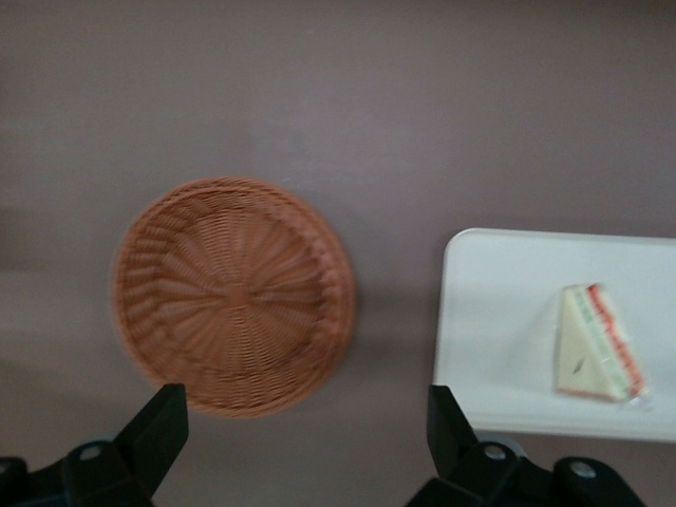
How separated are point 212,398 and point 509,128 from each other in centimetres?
50.1

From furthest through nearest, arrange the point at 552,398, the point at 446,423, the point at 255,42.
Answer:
the point at 552,398, the point at 255,42, the point at 446,423

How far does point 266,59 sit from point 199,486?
0.578 metres

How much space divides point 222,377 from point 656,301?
0.569 metres

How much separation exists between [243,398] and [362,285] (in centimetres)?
20.8

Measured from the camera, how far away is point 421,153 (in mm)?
512

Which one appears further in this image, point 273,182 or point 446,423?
point 273,182

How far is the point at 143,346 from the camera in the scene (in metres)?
0.508

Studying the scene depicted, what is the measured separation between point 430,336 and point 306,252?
0.639ft

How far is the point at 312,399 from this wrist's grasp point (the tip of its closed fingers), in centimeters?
41.1

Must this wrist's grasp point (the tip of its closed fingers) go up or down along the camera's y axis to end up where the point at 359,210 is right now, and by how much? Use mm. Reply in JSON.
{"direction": "up", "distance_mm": 114}

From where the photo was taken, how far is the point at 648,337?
52.8 cm

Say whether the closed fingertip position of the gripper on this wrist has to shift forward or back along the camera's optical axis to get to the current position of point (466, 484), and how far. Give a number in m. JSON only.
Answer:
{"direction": "back", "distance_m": 0.074}

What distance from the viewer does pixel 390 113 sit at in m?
0.507

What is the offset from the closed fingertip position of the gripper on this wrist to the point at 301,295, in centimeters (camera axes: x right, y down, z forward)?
(-3.8, -0.6, 36.0)

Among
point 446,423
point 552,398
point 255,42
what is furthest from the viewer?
point 552,398

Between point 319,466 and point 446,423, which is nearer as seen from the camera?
point 446,423

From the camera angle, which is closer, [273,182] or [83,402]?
[273,182]

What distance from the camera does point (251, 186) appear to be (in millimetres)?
463

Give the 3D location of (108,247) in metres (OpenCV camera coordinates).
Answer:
(-0.306, -0.015, 0.536)

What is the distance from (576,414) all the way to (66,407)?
2.274 ft

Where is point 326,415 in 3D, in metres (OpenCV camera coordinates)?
(-0.019, 0.212, 0.552)

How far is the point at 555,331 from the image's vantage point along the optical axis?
0.530 m

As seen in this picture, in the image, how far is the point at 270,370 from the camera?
53.3 centimetres

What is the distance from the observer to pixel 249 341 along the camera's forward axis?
1.750ft

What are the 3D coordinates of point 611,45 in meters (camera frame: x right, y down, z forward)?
(0.326, -0.257, 0.492)

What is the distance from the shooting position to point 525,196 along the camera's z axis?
514 mm
